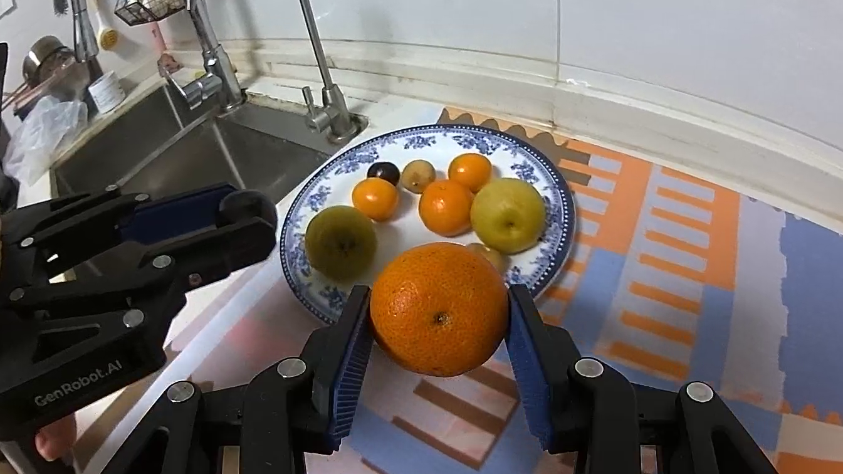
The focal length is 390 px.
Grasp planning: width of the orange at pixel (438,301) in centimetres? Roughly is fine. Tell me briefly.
4 cm wide.

